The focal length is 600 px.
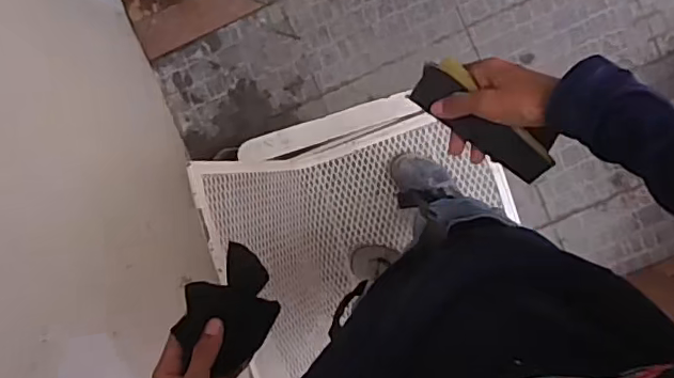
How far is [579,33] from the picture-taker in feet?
5.277

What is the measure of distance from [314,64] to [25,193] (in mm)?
931

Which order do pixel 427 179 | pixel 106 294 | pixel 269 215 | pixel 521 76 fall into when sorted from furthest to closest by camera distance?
pixel 427 179
pixel 269 215
pixel 106 294
pixel 521 76

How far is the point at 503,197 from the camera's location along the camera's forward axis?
4.427 feet

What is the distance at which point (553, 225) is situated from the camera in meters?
1.638

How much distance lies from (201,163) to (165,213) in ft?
1.140

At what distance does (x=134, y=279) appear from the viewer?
117.1 centimetres

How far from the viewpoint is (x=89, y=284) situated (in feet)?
3.256

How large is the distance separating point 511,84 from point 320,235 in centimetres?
85.0

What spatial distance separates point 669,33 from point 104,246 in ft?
4.868

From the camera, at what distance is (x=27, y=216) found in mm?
890

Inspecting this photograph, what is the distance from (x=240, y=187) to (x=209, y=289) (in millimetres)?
616

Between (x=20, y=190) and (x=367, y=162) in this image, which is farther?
(x=367, y=162)

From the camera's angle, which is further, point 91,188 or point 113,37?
point 113,37

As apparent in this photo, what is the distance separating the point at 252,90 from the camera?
168.8 centimetres

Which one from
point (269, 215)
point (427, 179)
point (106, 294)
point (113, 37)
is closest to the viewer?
point (106, 294)

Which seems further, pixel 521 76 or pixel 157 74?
pixel 157 74

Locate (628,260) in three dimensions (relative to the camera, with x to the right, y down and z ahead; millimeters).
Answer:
(792, 193, 1626)

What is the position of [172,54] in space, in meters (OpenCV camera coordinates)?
(-0.463, -0.377, 1.674)

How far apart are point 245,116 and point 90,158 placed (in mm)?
656

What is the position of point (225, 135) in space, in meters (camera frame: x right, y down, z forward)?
(-0.316, -0.153, 1.695)

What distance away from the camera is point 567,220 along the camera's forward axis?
1.635m

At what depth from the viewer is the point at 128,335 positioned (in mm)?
1009
